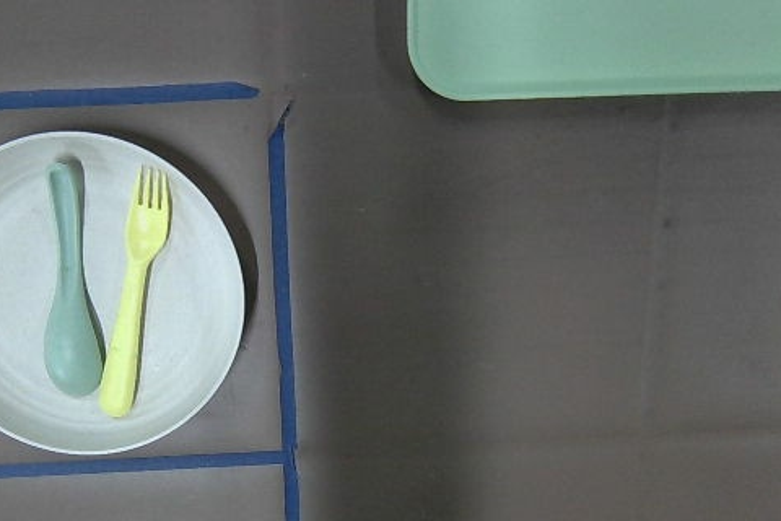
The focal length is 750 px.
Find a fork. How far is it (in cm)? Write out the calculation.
Position in the image: (148, 207)
Opposite edges: (110, 414), (158, 171)
Size in the image = sqrt((158 - 110)^2 + (414 - 171)^2) = 248 px
Physical size ≈ 15.7 cm
Distance from the camera = focal length * physical size / size in the image = 750 * 15.7 / 248 = 47.5 cm
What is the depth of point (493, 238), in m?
0.47
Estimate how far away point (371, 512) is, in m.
0.52
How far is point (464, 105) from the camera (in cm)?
45.3
